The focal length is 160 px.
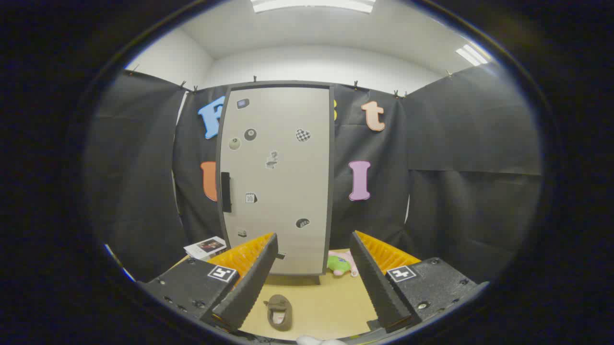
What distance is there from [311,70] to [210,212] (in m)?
1.56

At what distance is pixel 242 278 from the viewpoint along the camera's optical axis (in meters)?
0.07

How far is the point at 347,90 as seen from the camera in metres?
1.04

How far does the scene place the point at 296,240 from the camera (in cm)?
51.2

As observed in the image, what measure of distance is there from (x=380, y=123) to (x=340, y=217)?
875mm

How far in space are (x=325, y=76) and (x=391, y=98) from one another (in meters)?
0.61

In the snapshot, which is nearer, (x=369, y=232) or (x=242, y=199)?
(x=242, y=199)

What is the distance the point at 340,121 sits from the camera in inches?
41.98

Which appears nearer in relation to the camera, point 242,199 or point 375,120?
point 242,199

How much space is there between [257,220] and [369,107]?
3.794 ft

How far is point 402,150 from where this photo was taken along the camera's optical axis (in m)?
1.06

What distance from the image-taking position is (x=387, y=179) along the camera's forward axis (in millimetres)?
1095

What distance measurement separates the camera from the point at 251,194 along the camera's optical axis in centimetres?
47.8

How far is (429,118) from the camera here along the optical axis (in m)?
0.80

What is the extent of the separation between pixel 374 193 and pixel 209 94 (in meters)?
1.62

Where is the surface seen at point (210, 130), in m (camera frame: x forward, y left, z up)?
(0.888, 0.708, 0.388)

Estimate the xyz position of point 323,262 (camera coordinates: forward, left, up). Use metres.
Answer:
(0.541, -0.044, -0.380)

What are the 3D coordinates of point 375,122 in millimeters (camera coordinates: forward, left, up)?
(1055, -485, 492)

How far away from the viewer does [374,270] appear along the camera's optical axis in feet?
0.26

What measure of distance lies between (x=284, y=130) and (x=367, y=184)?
852 mm
